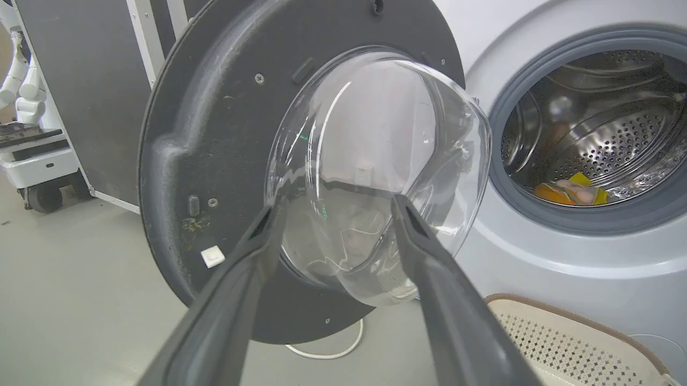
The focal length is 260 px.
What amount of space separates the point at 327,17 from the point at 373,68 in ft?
0.197

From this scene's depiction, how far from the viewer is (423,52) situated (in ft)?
1.048

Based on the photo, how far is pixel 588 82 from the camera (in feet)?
2.074

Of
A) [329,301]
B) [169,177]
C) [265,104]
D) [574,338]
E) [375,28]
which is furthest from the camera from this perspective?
[574,338]

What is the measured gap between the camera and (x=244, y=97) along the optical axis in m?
0.206

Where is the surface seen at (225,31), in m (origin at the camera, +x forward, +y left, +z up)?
(0.193, 0.089, 0.119)

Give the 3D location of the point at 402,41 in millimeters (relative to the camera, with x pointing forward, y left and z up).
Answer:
(294, -68, 166)

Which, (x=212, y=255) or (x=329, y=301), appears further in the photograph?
(x=329, y=301)

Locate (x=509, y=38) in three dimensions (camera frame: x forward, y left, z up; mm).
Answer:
(409, -267, 240)

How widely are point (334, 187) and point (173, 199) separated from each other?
0.127 m

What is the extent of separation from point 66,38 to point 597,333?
160.1 cm

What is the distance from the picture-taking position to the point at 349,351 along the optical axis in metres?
0.626

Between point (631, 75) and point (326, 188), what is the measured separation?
79.7 centimetres

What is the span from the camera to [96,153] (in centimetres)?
100.1

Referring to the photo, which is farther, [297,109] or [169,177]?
[297,109]

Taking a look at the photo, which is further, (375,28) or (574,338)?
(574,338)

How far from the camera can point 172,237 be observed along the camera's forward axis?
0.197 metres

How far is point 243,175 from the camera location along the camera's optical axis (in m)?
0.222

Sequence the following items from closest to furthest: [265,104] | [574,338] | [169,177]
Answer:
1. [169,177]
2. [265,104]
3. [574,338]

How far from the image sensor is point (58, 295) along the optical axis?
0.858m

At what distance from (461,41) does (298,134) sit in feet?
1.201

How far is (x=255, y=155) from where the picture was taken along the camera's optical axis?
0.224 metres

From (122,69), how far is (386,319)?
988mm
